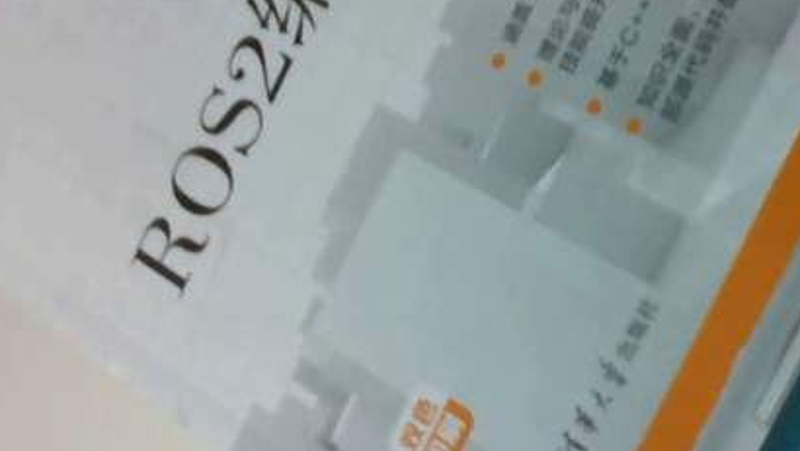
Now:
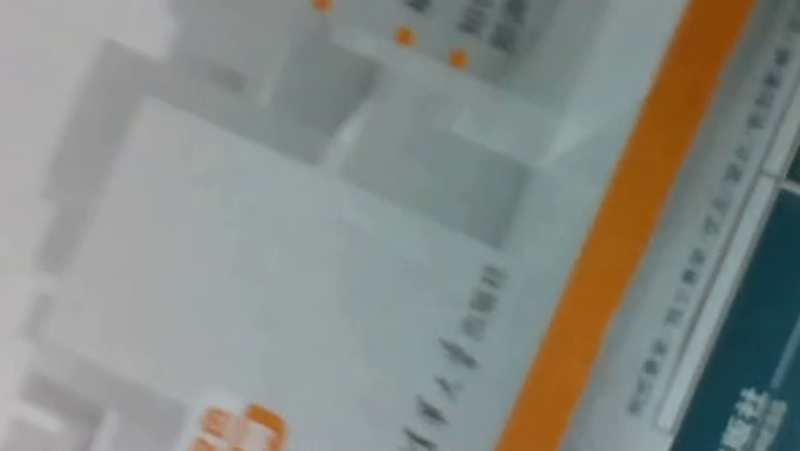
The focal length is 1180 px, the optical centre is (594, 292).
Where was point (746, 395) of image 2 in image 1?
out of view
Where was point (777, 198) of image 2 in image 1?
out of view
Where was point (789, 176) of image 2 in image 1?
out of view
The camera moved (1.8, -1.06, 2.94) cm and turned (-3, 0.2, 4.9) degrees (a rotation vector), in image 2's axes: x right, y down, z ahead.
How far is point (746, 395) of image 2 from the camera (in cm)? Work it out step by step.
In image 1: out of view, so can't triangulate
Estimated depth ≈ 16.2 cm
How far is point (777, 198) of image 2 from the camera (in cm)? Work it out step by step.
In image 1: out of view, so can't triangulate
Estimated depth ≈ 15.9 cm
